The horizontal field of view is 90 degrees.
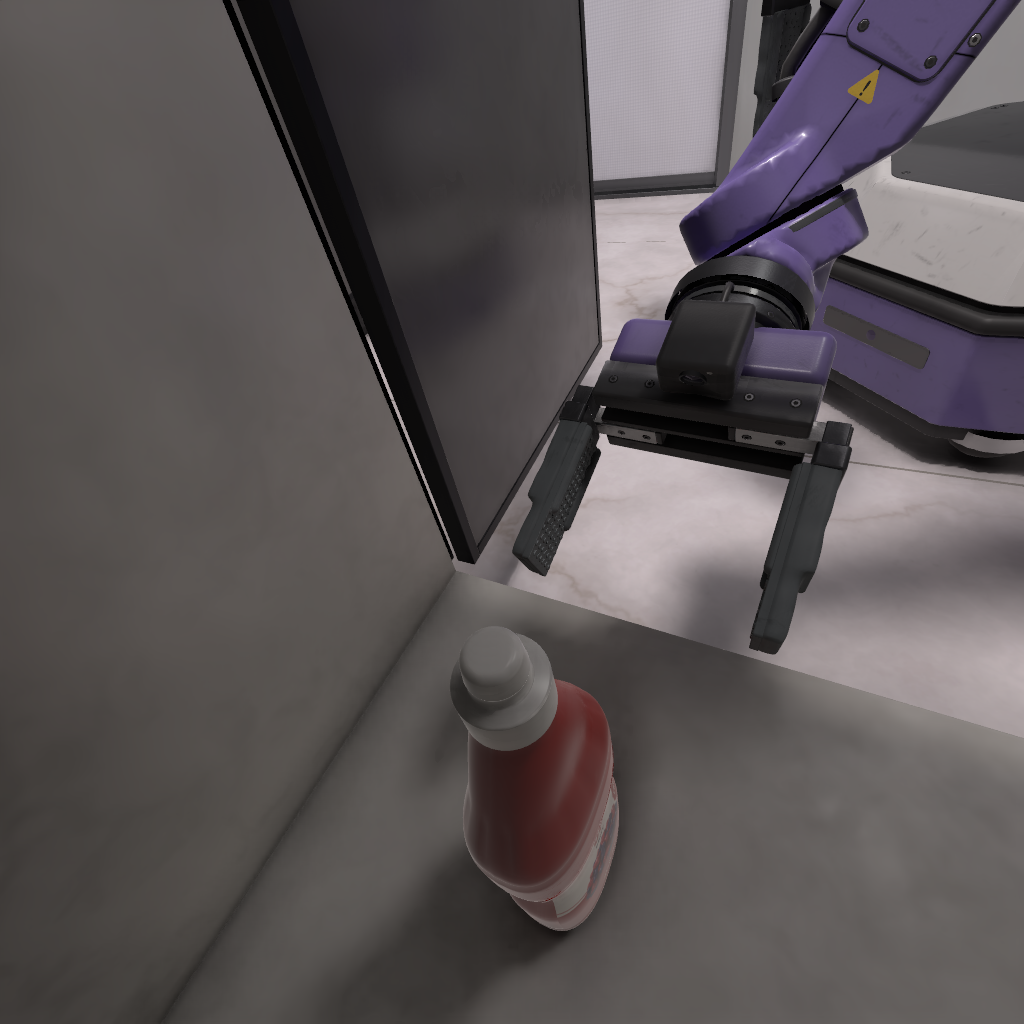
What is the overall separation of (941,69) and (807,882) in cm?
37.9

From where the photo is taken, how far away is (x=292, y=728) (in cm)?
31.3

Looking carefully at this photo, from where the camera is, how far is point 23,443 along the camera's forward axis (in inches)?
6.81

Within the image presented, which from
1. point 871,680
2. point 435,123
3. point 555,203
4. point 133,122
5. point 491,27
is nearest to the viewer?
point 133,122

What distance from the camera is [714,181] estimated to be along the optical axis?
4.515 ft

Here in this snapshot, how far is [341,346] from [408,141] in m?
0.130

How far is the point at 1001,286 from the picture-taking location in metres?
0.453

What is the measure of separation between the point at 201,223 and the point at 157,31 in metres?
0.061

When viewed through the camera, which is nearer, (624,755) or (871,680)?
(624,755)

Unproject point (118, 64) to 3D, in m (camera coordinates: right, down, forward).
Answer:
(-0.136, -0.155, 0.175)

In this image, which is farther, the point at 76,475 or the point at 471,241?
the point at 471,241

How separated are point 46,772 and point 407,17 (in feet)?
1.331

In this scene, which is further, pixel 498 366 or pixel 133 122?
pixel 498 366

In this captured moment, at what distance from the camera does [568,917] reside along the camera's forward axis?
235mm

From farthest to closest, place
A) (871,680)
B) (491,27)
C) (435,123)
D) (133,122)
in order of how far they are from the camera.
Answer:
(871,680) > (491,27) > (435,123) > (133,122)

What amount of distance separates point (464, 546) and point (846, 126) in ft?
1.189

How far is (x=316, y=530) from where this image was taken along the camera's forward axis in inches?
11.74

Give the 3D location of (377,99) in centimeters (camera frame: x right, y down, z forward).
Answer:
(-7.2, -22.2, 27.2)

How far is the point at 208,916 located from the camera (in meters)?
0.284

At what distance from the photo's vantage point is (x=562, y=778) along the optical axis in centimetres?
16.7

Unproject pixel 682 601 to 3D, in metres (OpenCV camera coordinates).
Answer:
(0.173, 0.091, 0.512)

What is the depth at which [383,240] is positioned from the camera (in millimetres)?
294

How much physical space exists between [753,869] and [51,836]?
0.328 meters
